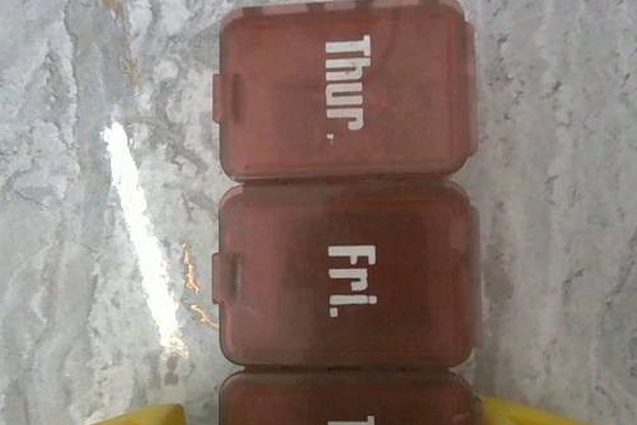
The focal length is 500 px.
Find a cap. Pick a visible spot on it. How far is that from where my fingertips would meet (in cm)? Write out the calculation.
Where the fingertips would meet: at (323, 424), depth ≈ 9.3 cm
Cap: at (335, 88), depth ≈ 8.3 cm
Forward = object depth − fingertip depth = 8.3 − 9.3 = -1.0 cm
Right of the fingertips ≈ 0.2 cm
Down from the fingertips ≈ -6.0 cm
Distance = √(forward² + right² + down²) = √((-1.0)² + 0.2² + (-6.0)²) = 6.1 cm
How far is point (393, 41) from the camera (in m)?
0.082
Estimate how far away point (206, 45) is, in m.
0.103
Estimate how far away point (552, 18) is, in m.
0.097
